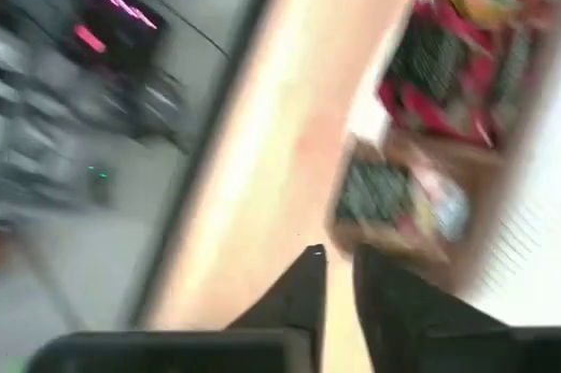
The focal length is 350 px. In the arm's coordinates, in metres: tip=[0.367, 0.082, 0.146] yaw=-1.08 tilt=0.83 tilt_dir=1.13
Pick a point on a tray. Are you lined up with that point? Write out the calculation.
Tray: pixel (473, 247)
Spot straight below the gripper: (446, 273)
Offset right in the image ≈ 0.020 m
Offset up in the image ≈ 0.014 m
Image right, in the arm's axes = (cos(yaw), sin(yaw)) = (cos(-1.08), sin(-1.08)) = (0.471, -0.882)
Image up, in the arm's axes = (-sin(yaw), cos(yaw)) = (0.882, 0.471)
Move = offset right × image right + offset up × image up = 0.020 × (0.471, -0.882) + 0.014 × (0.882, 0.471) = (0.022, -0.011) m
Target = tip + move = (0.367, 0.082) + (0.022, -0.011) = (0.389, 0.071) m
Length of the move = √(0.022² + (-0.011)²) = 0.025 m
Lined up (within 0.02 m)? 0.025 ≥ 0.02, so no
